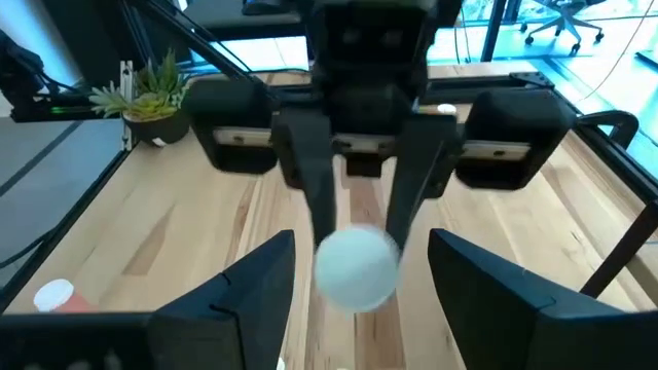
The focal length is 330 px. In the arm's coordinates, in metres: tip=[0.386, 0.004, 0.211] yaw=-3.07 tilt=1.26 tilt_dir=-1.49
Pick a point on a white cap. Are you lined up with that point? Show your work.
White cap: at (354, 268)
Going straight down, the gripper lands at: (367, 242)
Offset right in the picture ≈ -0.005 m
Offset up in the picture ≈ -0.012 m
Picture right, in the arm's axes = (cos(yaw), sin(yaw)) = (cos(-3.07), sin(-3.07)) = (-0.997, -0.072)
Picture up, in the arm's axes = (-sin(yaw), cos(yaw)) = (0.072, -0.997)
Move = offset right × picture right + offset up × picture up = -0.005 × (-0.997, -0.072) + (-0.012) × (0.072, -0.997) = (0.004, 0.012) m
New position = tip + move = (0.386, 0.004) + (0.004, 0.012) = (0.390, 0.016) m
Distance to move = √(0.004² + 0.012²) = 0.013 m
Lined up (within 0.02 m)? 0.013 < 0.02, so yes
